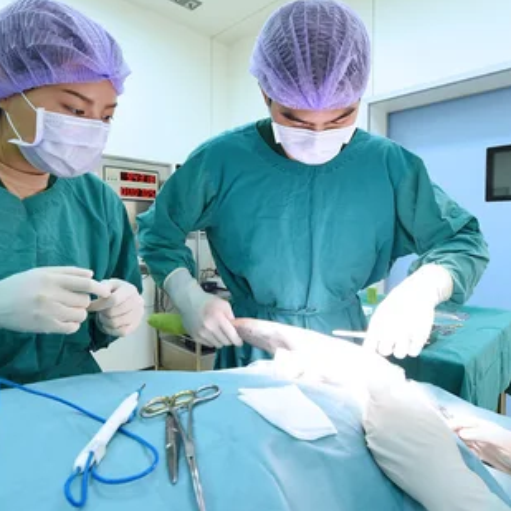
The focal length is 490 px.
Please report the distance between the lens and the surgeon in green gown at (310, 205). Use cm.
91.1 cm.
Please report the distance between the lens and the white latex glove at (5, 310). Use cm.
60.6 cm.
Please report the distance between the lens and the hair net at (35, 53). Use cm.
71.0 cm.
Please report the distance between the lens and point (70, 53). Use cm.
71.8 cm.
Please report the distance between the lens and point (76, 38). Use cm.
72.2 cm.
